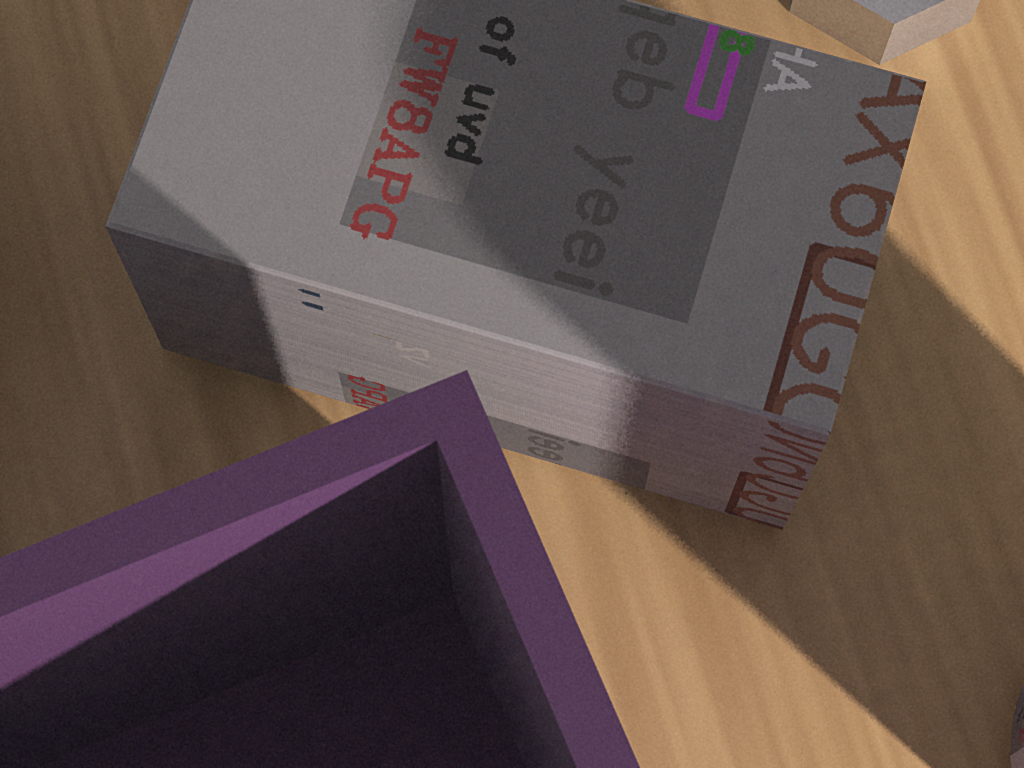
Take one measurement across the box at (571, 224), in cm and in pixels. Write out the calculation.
True size: about 13.0 cm
Opposite edges: (151, 104), (864, 308)
Size in the image = sqrt((864 - 151)^2 + (308 - 104)^2) = 742 px
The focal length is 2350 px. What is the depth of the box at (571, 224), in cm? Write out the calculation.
Distance = focal length * true size / size in the image = 2350 * 13.0 / 742 = 41.2 cm
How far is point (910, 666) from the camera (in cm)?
46.0
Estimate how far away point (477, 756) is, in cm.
45.2
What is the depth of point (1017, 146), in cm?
49.1
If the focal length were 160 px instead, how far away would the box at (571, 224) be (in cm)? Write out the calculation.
Distance = focal length * true size / size in the image = 160 * 13.0 / 742 = 2.8 cm
